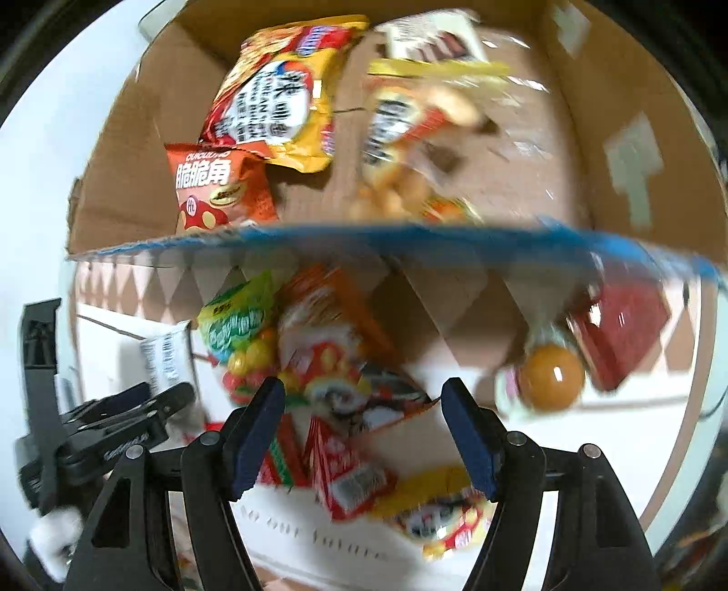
Can you tell how far the spot at pixel (345, 75) is from the camera, in mm?
about 188 mm
Can you tell how far the spot at pixel (342, 534) is from the camera, in mm?
about 178 mm
Can you tell how far the spot at pixel (181, 224) is from the camera, in mm?
about 216 mm
Can you tell how far the spot at pixel (356, 538) is from the camera, in mm?
about 175 mm
Can you tell how far the spot at pixel (373, 443) is from the camera, in mm?
about 172 mm
Can you tell how far the spot at pixel (202, 392) is from the camera, in mm?
about 220 mm
Tell me the distance between the spot at pixel (342, 534) and the spot at pixel (356, 538). In mm, please.
about 12 mm
Distance, the spot at pixel (345, 75) to the spot at pixel (145, 209), in mm?
about 212 mm
